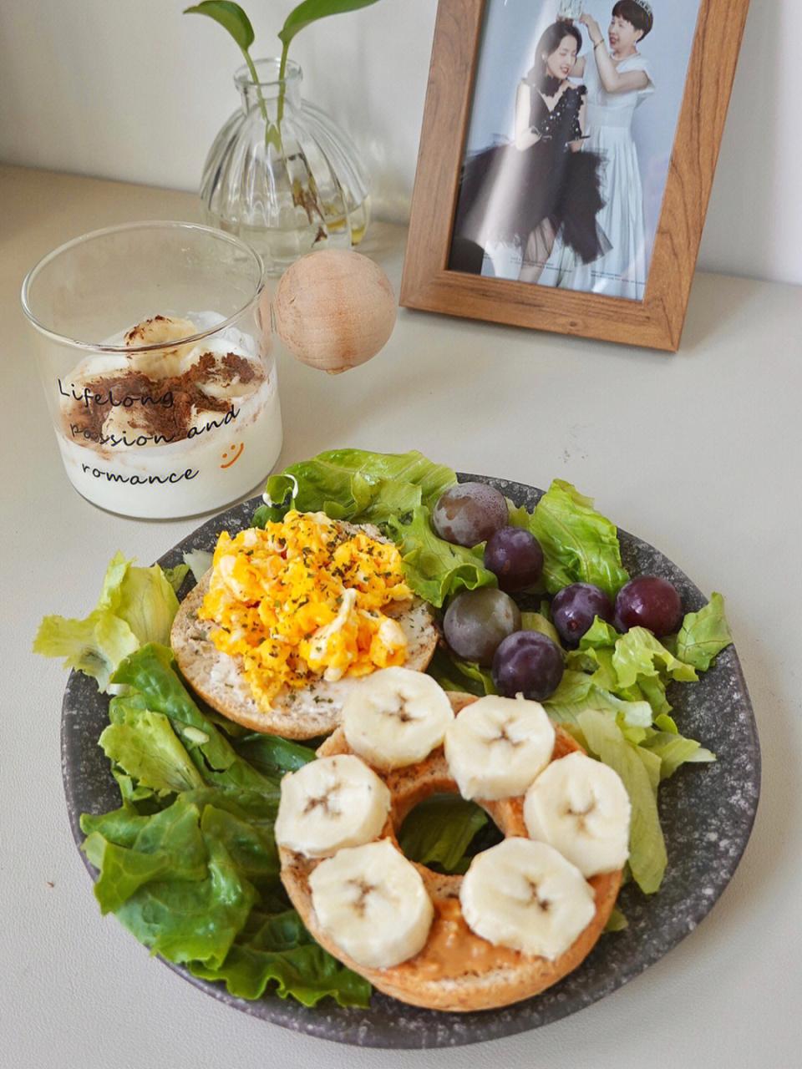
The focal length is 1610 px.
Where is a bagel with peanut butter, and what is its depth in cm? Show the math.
Position in the image: (446, 898)
Edges: (279, 843), (613, 901)
Span in pixels = sqrt((613 - 279)^2 + (901 - 843)^2) = 339 px
Real span ≈ 9.6 cm
Depth = focal length * real span / span in pixels = 1610 * 9.6 / 339 = 45.6 cm
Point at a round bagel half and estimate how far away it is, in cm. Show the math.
Position in the image: (449, 934)
Edges: (321, 748), (526, 995)
Span in pixels = sqrt((526 - 321)^2 + (995 - 748)^2) = 321 px
Real span ≈ 9.0 cm
Depth = focal length * real span / span in pixels = 1610 * 9.0 / 321 = 45.1 cm
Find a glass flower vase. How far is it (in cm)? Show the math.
Position in the image: (283, 172)
Edges: (247, 68), (312, 249)
Span in pixels = sqrt((312 - 247)^2 + (249 - 68)^2) = 192 px
Real span ≈ 8.9 cm
Depth = focal length * real span / span in pixels = 1610 * 8.9 / 192 = 74.6 cm
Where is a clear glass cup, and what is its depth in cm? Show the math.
Position in the image: (156, 367)
Edges: (120, 227), (195, 514)
Span in pixels = sqrt((195 - 120)^2 + (514 - 227)^2) = 297 px
Real span ≈ 11.6 cm
Depth = focal length * real span / span in pixels = 1610 * 11.6 / 297 = 62.9 cm
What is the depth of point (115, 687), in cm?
53.4
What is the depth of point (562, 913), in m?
0.45
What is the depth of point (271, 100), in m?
0.73
